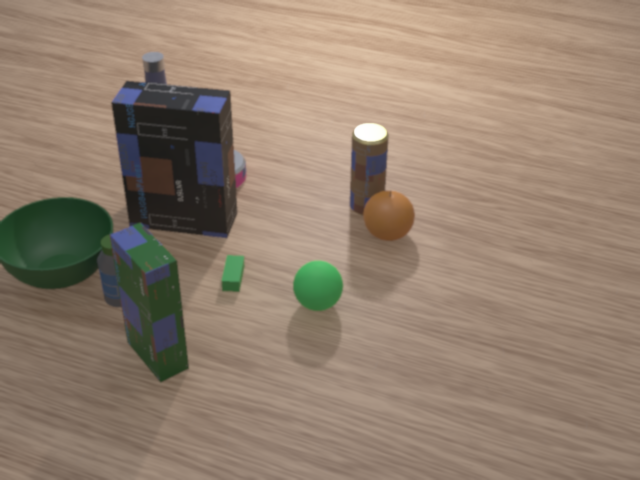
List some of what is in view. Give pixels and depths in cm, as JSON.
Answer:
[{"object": "box", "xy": [150, 301], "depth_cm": 107.4}]

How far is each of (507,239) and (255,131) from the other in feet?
1.582

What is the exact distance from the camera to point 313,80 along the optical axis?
175.1cm

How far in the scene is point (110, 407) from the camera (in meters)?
1.125

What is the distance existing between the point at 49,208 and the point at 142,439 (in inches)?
16.35

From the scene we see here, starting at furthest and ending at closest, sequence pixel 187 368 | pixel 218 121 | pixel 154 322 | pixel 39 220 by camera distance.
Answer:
pixel 39 220 → pixel 218 121 → pixel 187 368 → pixel 154 322

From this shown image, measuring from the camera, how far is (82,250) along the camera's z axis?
1.345 meters

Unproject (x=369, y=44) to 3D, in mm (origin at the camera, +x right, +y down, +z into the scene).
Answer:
(98, -385, 1867)

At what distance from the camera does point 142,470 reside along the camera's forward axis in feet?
3.456

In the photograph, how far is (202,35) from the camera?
1.892m

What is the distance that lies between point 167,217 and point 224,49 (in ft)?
1.906

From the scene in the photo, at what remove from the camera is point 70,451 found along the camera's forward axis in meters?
1.073

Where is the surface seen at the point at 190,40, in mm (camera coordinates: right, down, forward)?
(-256, -395, 1874)

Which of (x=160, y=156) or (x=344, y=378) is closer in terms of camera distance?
(x=344, y=378)

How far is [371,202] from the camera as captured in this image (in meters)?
1.353

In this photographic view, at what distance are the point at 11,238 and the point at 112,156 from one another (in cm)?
28.4

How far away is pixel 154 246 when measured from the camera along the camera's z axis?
1.084 metres

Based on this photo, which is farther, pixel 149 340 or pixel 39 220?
pixel 39 220
